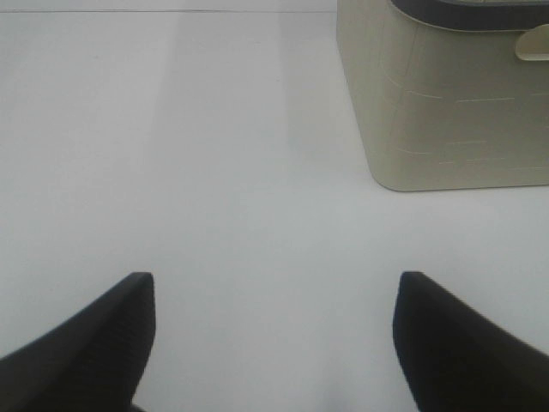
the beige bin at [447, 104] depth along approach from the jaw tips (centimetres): 24.3
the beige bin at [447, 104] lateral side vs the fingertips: right
